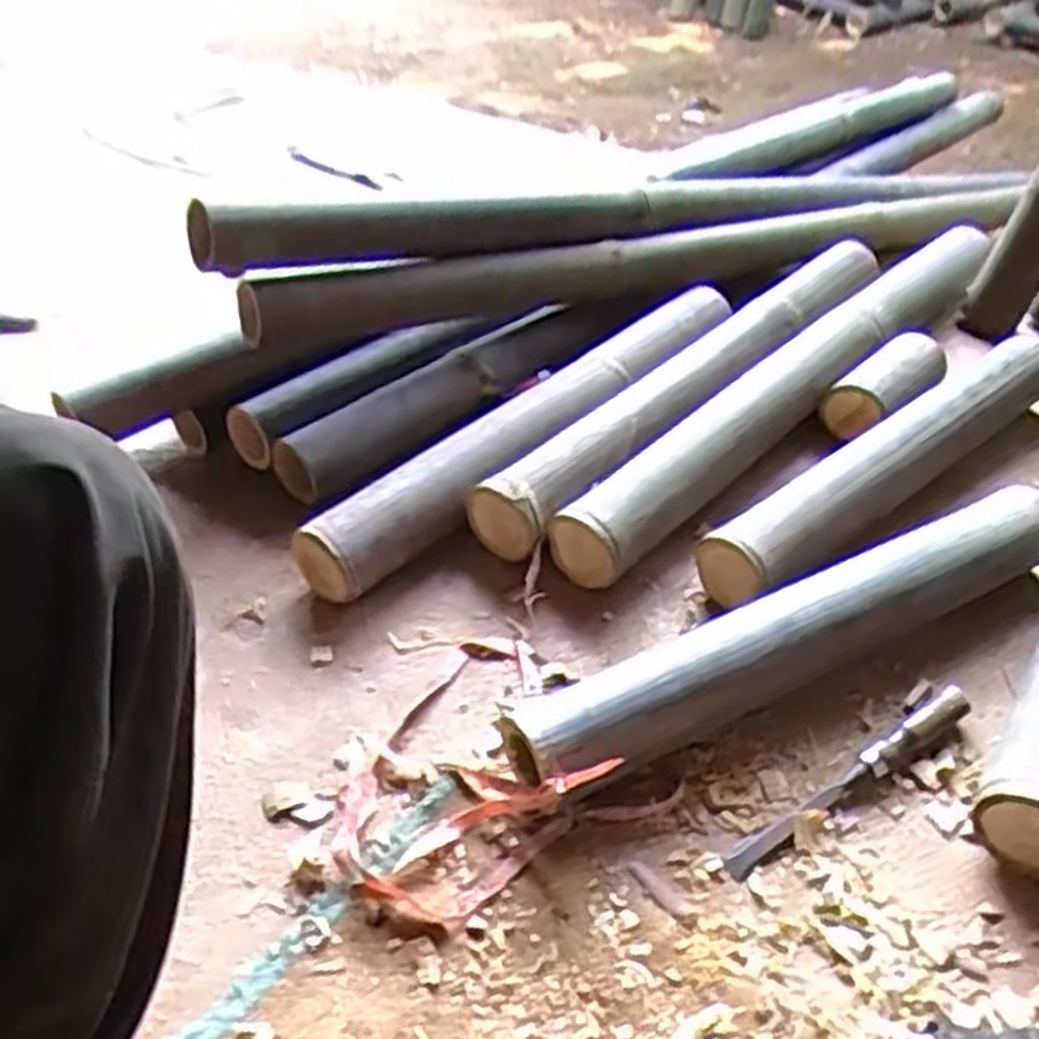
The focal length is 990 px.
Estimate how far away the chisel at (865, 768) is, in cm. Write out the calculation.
Edges: (729, 874), (965, 697)
Physical size ≈ 21.8 cm
Size in the image = √((965 - 729)² + (874 - 697)²) = 295 px
Distance = focal length · physical size / size in the image = 990 · 21.8 / 295 = 73.2 cm
